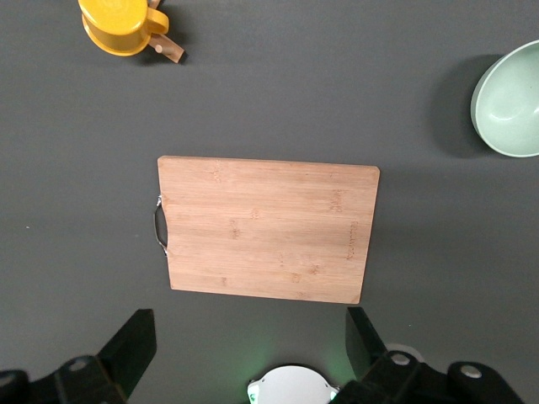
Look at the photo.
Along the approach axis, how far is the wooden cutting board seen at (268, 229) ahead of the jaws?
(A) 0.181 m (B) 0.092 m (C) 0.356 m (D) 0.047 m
(C) 0.356 m
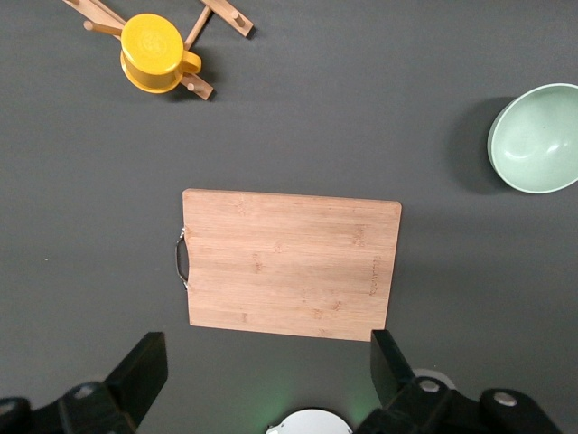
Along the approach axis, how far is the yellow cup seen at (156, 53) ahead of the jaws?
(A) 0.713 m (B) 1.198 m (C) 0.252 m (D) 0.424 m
(C) 0.252 m
